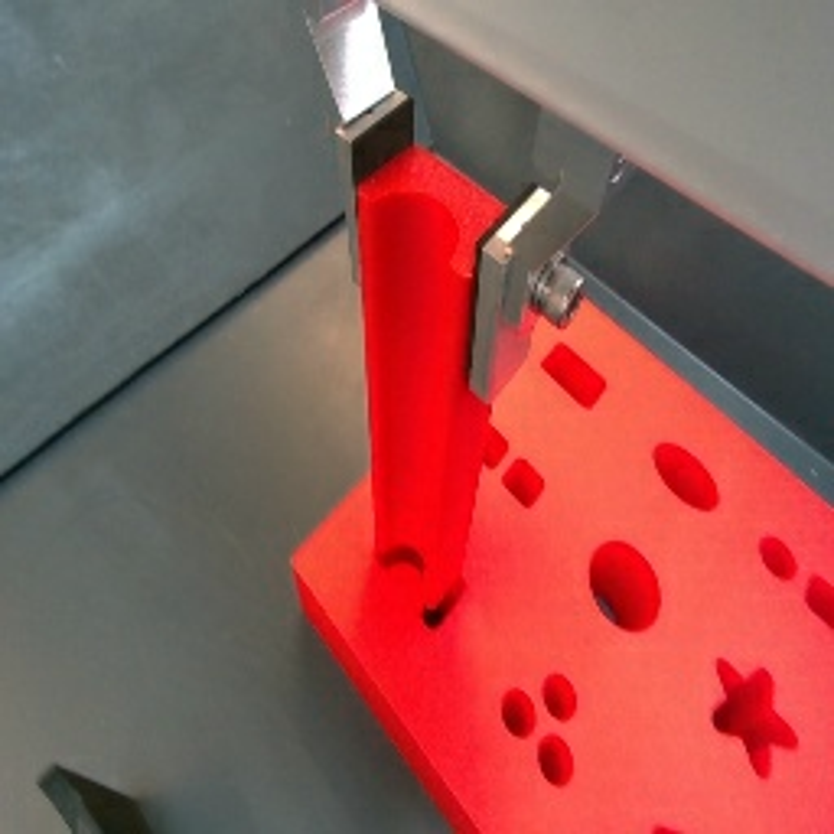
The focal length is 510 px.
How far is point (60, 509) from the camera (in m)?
0.29
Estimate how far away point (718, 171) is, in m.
0.06
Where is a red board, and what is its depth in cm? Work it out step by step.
Pixel: (640, 640)
Endpoints: (438, 798), (796, 479)
Size in the image = sqrt((796 - 438)**2 + (798 - 479)**2) = 480 px
True size ~ 23.4 cm
Depth = focal length * true size / size in the image = 510 * 23.4 / 480 = 24.9 cm
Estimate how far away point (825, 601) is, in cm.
26.0
